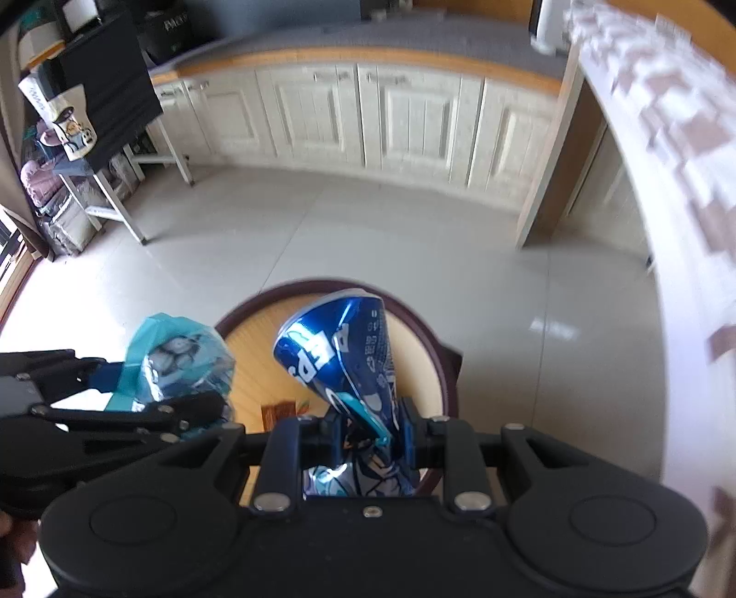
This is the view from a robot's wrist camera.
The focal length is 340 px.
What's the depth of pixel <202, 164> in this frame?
129.1 cm
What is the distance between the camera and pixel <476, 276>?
93.2 cm
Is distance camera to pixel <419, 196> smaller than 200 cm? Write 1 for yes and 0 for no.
1
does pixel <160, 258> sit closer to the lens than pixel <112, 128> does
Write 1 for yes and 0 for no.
0
